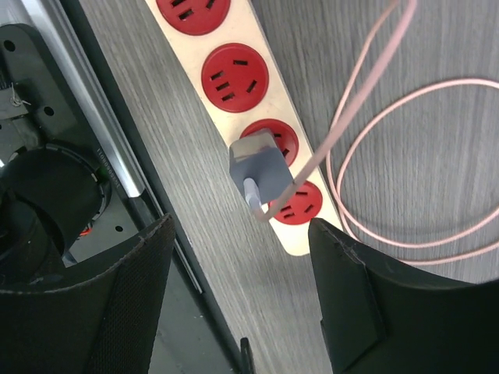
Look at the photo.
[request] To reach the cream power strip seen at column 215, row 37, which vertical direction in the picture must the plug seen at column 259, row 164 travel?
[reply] up
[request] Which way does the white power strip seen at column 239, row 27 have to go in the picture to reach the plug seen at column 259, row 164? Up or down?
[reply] down
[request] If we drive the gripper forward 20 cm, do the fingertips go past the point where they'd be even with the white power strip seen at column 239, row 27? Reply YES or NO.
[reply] YES
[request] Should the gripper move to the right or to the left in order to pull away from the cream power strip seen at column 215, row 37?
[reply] right
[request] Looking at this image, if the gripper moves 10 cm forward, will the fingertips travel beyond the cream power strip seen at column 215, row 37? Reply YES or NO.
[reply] YES
